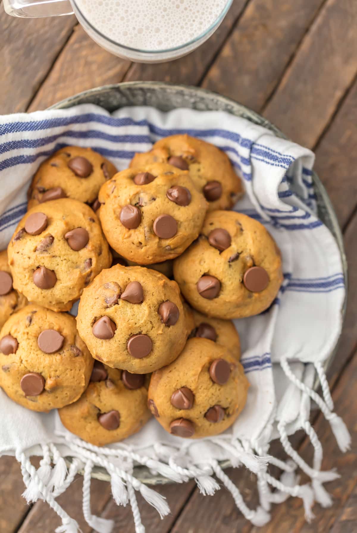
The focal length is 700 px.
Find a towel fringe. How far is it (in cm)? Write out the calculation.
Position in the image: (322, 404)
Opposite edges: (285, 357), (349, 448)
Size in the image = sqrt((349 - 285)^2 + (448 - 357)^2) = 111 px
Real size ≈ 6.4 cm
Distance from the camera = focal length * real size / size in the image = 700 * 6.4 / 111 = 40.4 cm
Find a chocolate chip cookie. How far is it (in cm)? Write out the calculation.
Position in the image: (132, 319)
Opposite edges: (87, 287), (179, 352)
Size in the image = sqrt((179 - 87)^2 + (352 - 287)^2) = 113 px
Real size ≈ 5.7 cm
Distance from the camera = focal length * real size / size in the image = 700 * 5.7 / 113 = 35.3 cm
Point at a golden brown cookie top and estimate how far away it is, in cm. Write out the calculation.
Position in the image: (198, 167)
Opposite edges: (156, 143), (242, 193)
Size in the image = sqrt((242 - 156)^2 + (193 - 143)^2) = 99 px
Real size ≈ 5.7 cm
Distance from the camera = focal length * real size / size in the image = 700 * 5.7 / 99 = 40.3 cm
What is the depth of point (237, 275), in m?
0.374
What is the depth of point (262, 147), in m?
0.387
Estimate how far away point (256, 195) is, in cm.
40.2
